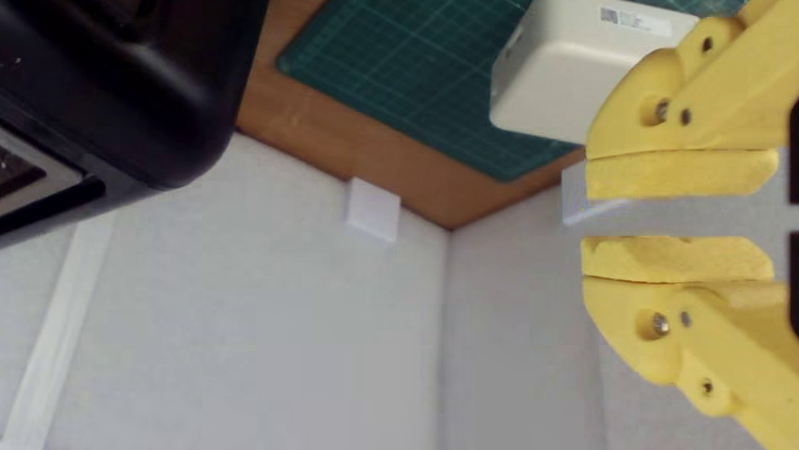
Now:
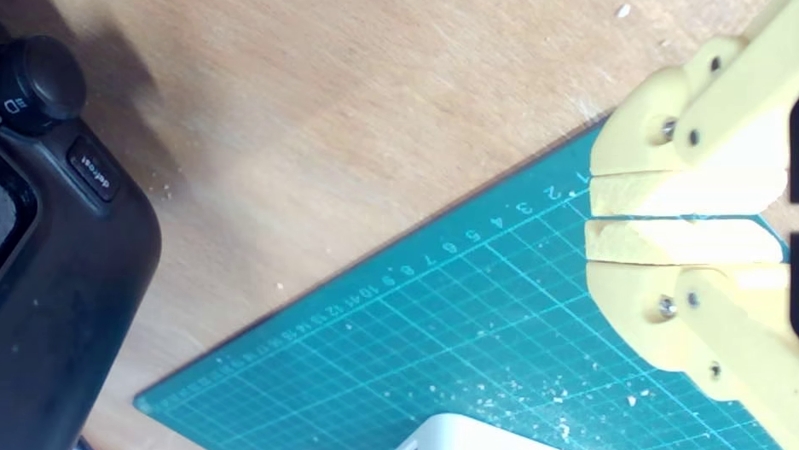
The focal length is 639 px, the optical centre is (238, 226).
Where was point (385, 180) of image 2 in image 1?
out of view
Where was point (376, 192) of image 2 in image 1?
out of view
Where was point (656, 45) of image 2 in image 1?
out of view
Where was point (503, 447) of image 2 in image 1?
[598, 6]
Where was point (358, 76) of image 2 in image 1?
out of view
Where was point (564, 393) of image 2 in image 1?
out of view
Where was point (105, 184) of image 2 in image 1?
out of view
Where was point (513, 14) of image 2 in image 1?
out of view
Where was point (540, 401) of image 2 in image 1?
out of view
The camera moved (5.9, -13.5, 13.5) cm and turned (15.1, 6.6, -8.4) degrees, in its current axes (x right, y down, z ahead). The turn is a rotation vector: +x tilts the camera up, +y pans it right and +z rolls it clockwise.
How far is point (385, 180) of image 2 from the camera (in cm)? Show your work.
Same point in image 1: out of view, so can't triangulate
Estimated depth ~ 31.5 cm
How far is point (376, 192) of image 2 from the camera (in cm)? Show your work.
Same point in image 1: out of view, so can't triangulate
Estimated depth ~ 32.0 cm
